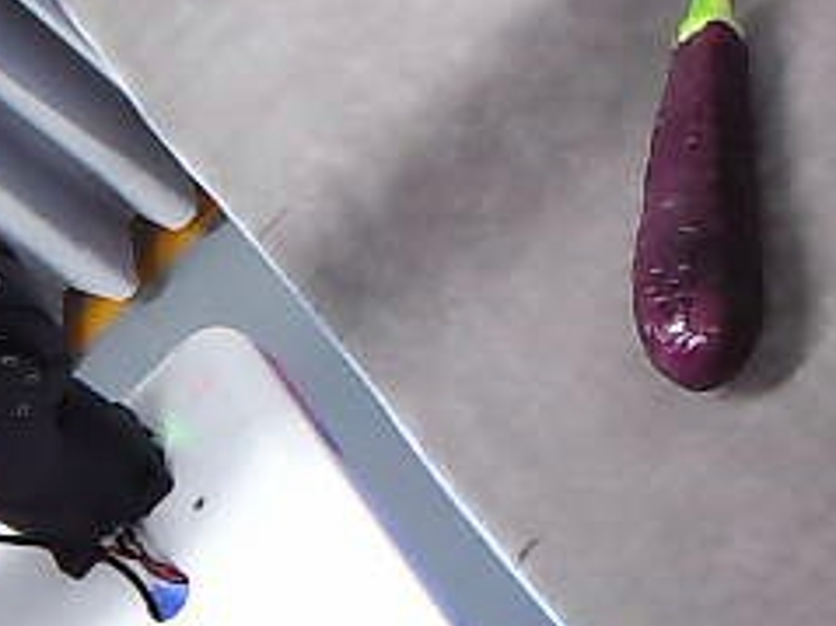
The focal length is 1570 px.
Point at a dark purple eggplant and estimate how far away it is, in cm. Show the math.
Location: (701, 278)
Opposite edges: (645, 183), (753, 183)
Apparent size = 753 − 645 = 108 px
Physical size ≈ 3.9 cm
Depth = focal length × physical size ÷ apparent size = 1570 × 3.9 ÷ 108 = 56.7 cm
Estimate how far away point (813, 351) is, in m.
0.532
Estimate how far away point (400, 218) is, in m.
0.670
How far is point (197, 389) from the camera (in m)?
0.672
